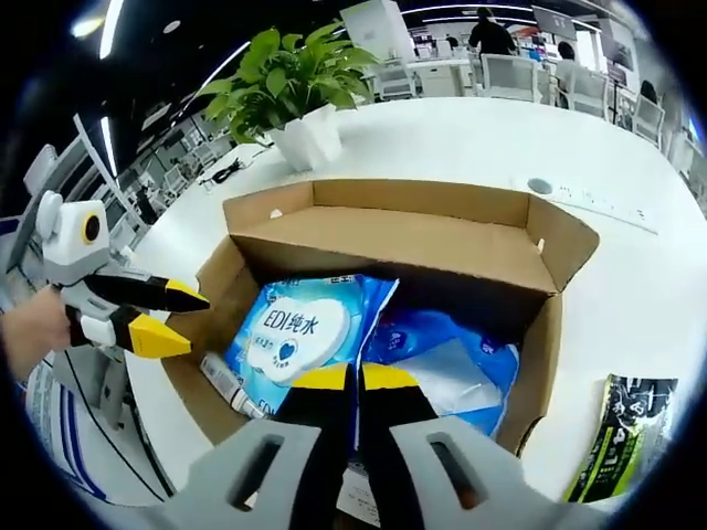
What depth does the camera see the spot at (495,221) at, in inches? 8.6 inches or so.
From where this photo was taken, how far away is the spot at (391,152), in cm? It's about 42.9 centimeters away.
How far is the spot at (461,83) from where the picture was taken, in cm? The camera is 223.8 centimeters from the spot at (461,83).
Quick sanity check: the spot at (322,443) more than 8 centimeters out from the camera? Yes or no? no
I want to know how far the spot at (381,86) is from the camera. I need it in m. 2.405 meters from the camera.
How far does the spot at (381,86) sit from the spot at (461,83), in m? roughly 1.126 meters
